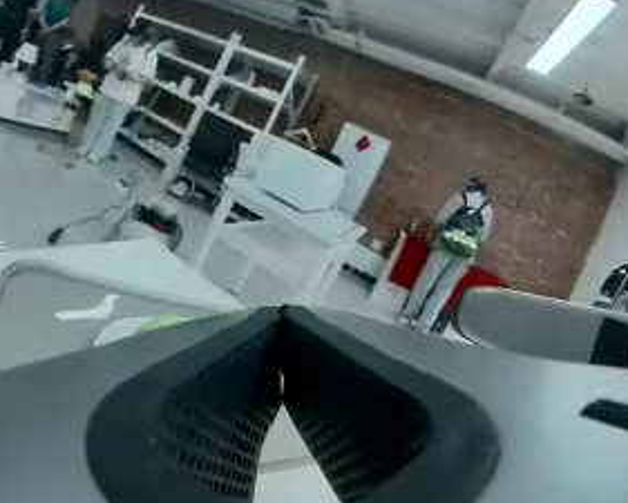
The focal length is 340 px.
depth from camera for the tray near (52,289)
It's 13.4 inches away.

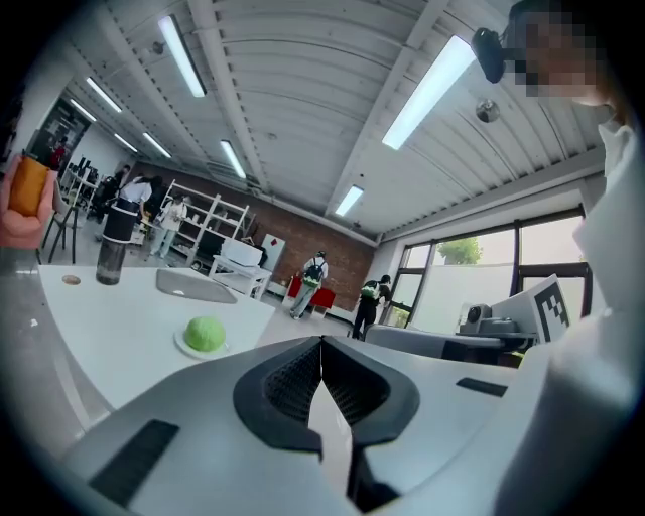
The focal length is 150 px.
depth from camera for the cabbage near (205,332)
It's 10.8 inches away.

